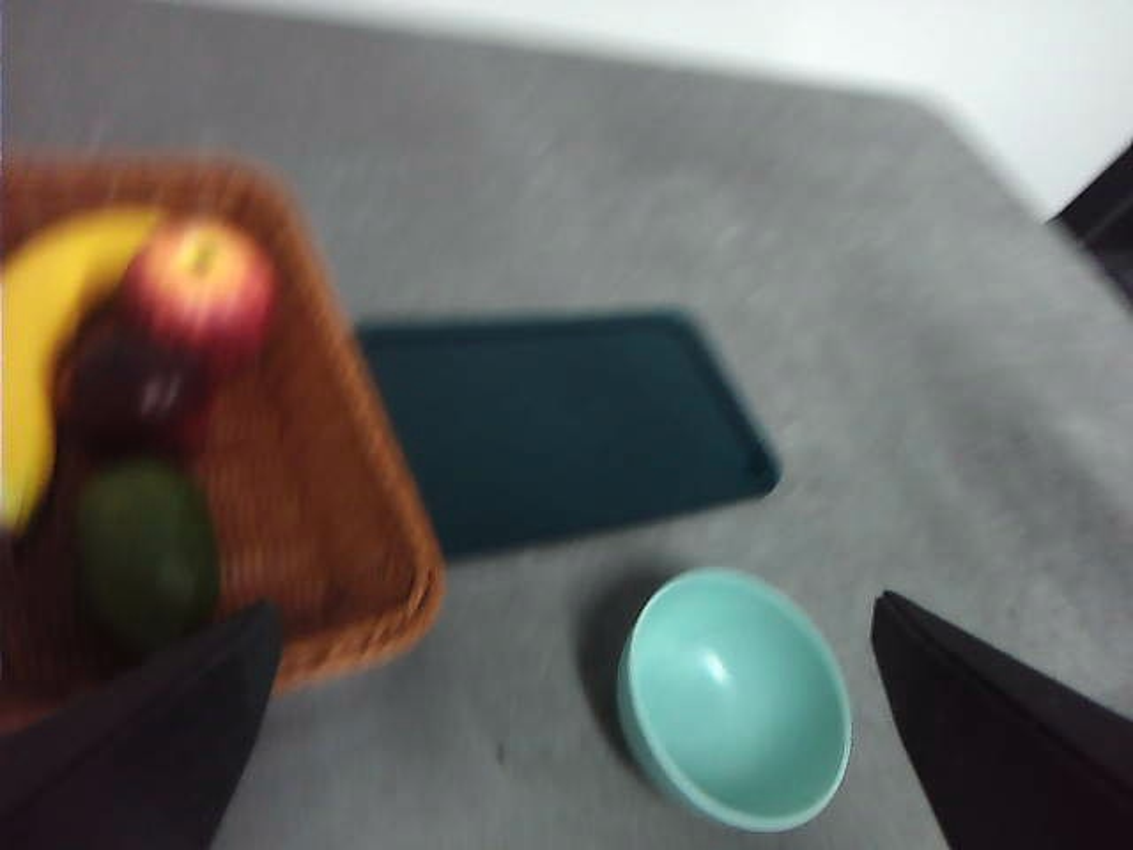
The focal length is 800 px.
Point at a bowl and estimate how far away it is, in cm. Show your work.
Position in the image: (735, 700)
Opposite edges: (625, 644), (849, 755)
Apparent size = sqrt((849 - 625)^2 + (755 - 644)^2) = 250 px
True size: about 12.1 cm
Depth = focal length * true size / apparent size = 800 * 12.1 / 250 = 38.7 cm
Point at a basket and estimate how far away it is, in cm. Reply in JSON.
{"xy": [374, 533], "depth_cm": 36.7}
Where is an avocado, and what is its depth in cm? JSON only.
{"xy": [147, 555], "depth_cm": 30.8}
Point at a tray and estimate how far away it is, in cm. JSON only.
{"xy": [558, 427], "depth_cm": 49.7}
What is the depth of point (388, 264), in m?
0.523
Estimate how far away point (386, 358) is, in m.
0.475
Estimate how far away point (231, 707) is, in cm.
10.7
